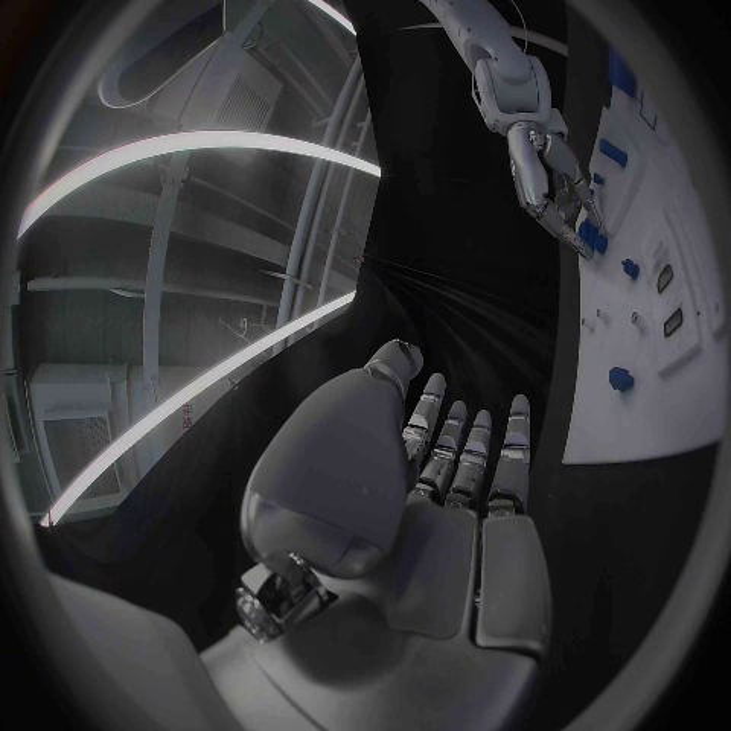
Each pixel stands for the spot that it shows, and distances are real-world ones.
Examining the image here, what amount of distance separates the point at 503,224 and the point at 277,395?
1.51 m

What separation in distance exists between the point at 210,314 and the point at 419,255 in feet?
7.83

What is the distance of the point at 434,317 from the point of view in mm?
1191

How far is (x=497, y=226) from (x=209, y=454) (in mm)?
1769

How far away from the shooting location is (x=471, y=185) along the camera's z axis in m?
1.10

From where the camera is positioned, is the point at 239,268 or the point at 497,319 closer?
the point at 497,319

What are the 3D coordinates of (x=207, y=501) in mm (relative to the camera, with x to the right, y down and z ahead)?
(-530, 355, 508)

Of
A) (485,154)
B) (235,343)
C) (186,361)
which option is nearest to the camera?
(485,154)

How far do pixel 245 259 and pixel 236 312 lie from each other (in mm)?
569

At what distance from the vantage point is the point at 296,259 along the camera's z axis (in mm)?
2460

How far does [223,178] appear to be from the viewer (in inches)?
59.43

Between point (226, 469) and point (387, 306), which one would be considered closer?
point (226, 469)

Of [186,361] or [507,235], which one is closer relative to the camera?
[507,235]

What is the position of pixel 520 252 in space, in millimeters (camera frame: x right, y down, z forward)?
(913, -557, 997)

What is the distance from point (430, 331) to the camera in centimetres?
114.8

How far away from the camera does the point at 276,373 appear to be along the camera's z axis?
1.00m

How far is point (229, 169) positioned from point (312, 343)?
6.409 ft

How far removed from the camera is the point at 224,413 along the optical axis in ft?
2.53

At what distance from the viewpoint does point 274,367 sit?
1.03m

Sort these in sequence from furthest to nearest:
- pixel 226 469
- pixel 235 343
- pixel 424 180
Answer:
pixel 235 343 → pixel 424 180 → pixel 226 469

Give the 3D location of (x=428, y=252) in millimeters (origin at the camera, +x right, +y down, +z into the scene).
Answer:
(411, -638, 1334)

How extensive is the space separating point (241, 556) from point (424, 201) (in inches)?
72.26

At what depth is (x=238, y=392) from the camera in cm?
87.3
